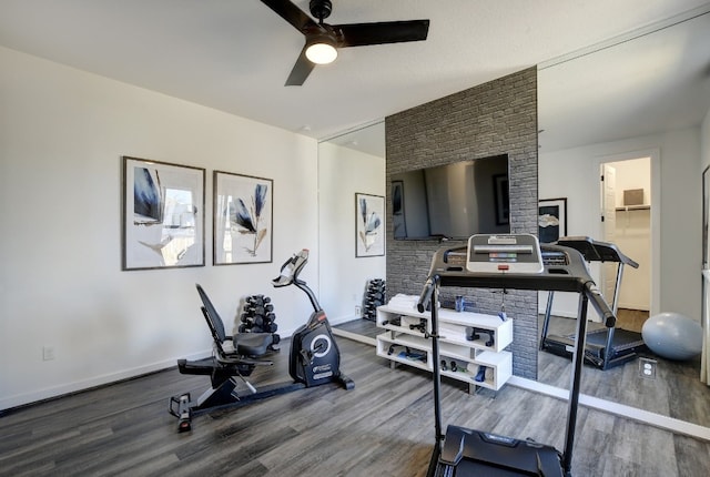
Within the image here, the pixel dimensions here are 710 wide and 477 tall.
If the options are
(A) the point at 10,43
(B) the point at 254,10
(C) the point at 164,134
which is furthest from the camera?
(C) the point at 164,134

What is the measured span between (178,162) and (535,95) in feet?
11.8

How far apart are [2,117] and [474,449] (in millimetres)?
4167

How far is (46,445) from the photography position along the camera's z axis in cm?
210

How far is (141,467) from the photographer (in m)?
1.88

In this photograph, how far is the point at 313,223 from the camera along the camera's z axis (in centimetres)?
474

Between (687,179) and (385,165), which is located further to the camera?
(385,165)

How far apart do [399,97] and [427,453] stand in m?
3.22

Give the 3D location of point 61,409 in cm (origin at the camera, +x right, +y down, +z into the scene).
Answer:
(-235, 137, 253)

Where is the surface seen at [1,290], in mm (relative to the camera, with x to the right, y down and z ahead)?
(-2815, 411, 2525)

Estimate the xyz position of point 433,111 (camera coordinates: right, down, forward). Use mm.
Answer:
(863, -1402, 3498)

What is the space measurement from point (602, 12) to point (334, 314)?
4200mm

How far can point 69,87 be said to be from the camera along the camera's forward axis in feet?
9.24

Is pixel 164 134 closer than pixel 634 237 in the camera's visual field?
No

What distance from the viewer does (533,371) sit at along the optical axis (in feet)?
9.30

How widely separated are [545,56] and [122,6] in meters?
3.15

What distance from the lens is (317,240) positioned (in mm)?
4809

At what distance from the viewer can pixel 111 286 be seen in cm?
303

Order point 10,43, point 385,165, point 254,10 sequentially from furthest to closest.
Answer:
point 385,165, point 10,43, point 254,10

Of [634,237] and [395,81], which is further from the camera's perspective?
[395,81]

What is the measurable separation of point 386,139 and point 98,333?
11.9 feet

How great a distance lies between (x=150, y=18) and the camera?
2.18 meters

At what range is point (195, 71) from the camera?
2.89 m
